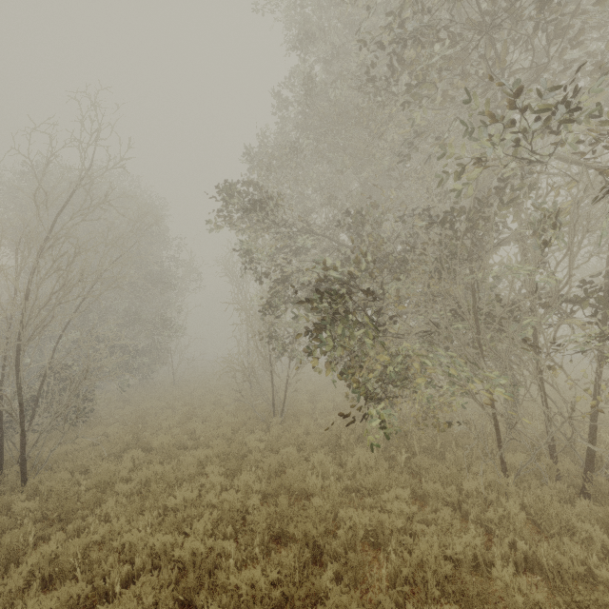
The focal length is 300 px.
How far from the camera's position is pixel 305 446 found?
340 inches

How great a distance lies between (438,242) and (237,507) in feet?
22.6

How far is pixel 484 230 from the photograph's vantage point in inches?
249

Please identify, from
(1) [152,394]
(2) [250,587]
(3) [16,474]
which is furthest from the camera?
(1) [152,394]

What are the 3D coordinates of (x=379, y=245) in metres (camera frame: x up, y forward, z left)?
(1.24, 6.36, -1.56)

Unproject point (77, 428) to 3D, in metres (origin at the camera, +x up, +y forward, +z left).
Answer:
(-4.93, 12.08, 9.00)

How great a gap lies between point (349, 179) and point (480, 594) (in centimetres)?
1181

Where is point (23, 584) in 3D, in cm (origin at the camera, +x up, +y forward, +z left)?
(-443, 481, 444)

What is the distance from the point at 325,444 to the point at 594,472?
598 cm

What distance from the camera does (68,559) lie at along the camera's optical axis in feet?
17.0

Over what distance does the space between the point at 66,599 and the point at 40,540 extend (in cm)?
224

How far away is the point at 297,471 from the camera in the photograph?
6.92m

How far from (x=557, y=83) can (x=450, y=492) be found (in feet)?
31.8

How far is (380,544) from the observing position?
5.10 m

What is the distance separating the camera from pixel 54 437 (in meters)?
11.9

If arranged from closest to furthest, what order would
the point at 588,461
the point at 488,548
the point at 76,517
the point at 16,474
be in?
the point at 488,548, the point at 588,461, the point at 76,517, the point at 16,474

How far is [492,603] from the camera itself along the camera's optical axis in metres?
3.78

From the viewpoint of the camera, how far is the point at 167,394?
18.1 m

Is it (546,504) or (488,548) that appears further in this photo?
(546,504)

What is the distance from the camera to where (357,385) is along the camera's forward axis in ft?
19.0

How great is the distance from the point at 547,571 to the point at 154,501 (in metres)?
6.94

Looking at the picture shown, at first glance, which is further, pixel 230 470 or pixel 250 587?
pixel 230 470
